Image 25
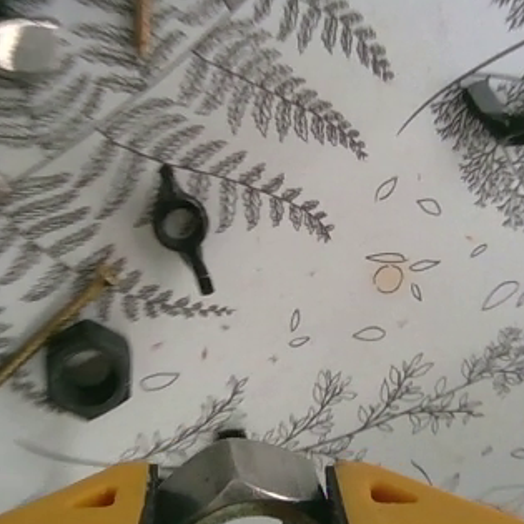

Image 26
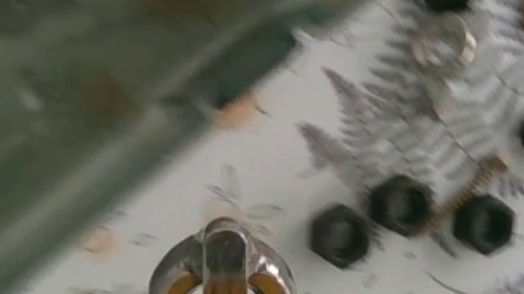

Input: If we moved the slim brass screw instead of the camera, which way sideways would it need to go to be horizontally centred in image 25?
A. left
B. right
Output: B
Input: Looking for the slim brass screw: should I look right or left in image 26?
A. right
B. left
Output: A
